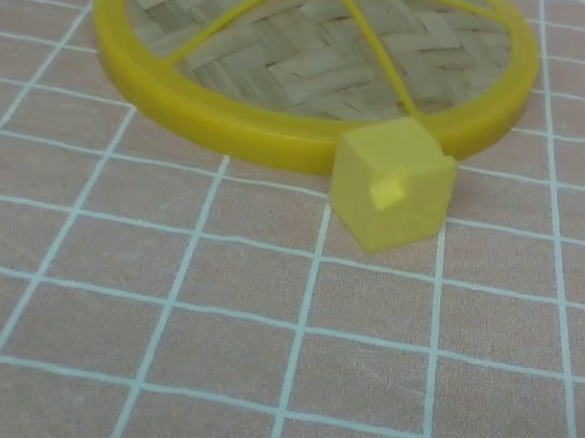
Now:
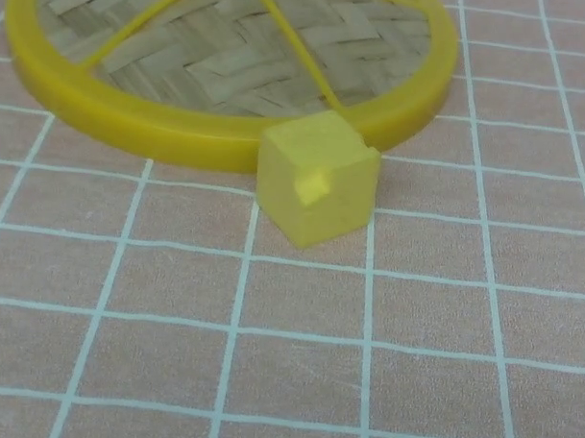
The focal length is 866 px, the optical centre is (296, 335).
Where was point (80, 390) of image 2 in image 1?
[149, 377]
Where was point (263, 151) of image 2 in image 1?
[340, 154]
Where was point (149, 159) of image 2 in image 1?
[226, 156]
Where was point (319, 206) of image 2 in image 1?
[392, 211]
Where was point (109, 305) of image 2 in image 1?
[180, 296]
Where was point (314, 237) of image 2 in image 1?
[385, 243]
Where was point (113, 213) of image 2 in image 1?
[188, 206]
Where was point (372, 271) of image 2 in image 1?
[441, 280]
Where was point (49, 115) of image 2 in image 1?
[131, 107]
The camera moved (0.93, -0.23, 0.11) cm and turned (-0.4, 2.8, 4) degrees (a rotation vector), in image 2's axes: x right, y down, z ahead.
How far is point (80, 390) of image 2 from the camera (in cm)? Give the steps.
Match in image 1: (149, 377)
Lens distortion: small
With the camera's turn undone = (149, 377) rotated by (0.4, -2.8, -4) degrees = (108, 383)
Parallax in x = 108 - 80 = 28 px
Pixels from centre = 108 - 296 = -188 px
Depth = (focal length · move right - pixels from centre · move ahead) / parallax = (866 · 0.93 - (-188) · 0.11) / 28 = (805.38 - (-20.68)) / 28 = 826.06 / 28 = 29.5 cm
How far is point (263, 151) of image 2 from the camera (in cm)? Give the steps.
Match in image 1: (340, 154)
Lens distortion: small
With the camera's turn undone = (340, 154) rotated by (0.4, -2.8, -4) degrees = (285, 147)
Parallax in x = 285 - 263 = 22 px
Pixels from centre = 285 - 296 = -11 px
Depth = (focal length · move right - pixels from centre · move ahead) / parallax = (866 · 0.93 - (-11) · 0.11) / 22 = (805.38 - (-1.21)) / 22 = 806.59 / 22 = 36.7 cm
